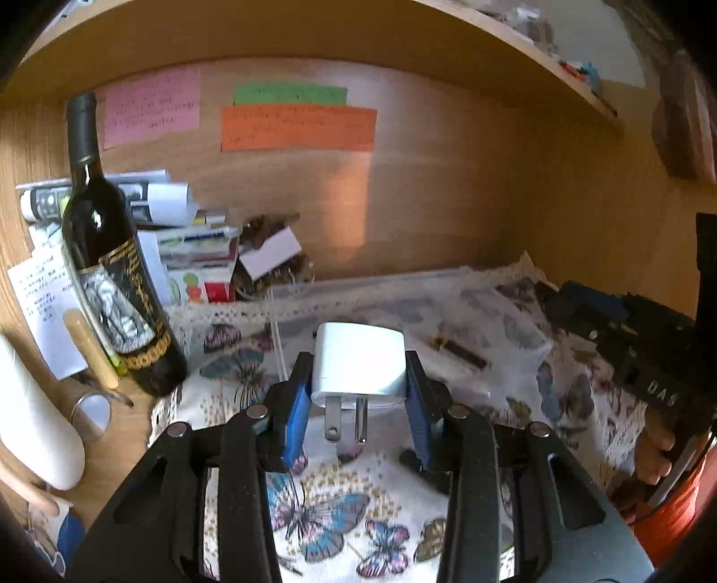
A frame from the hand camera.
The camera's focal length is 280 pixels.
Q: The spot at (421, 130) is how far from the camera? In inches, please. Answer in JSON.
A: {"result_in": 13.9}
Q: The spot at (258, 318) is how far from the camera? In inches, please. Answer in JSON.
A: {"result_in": 11.8}
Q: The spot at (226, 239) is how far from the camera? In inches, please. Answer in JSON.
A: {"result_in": 9.7}
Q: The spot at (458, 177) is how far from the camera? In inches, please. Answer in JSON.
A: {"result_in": 16.5}
